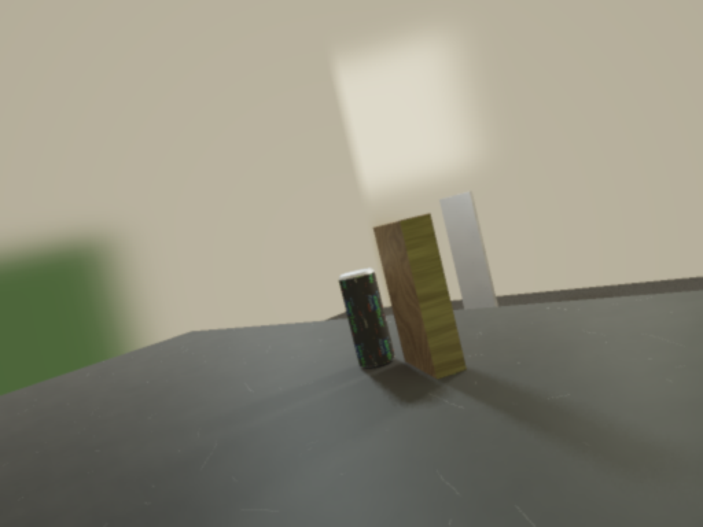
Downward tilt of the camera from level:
3 degrees
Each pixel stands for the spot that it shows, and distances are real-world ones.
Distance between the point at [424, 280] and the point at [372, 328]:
137 mm
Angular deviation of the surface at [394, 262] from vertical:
0 degrees
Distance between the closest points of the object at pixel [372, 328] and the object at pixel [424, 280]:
17 mm
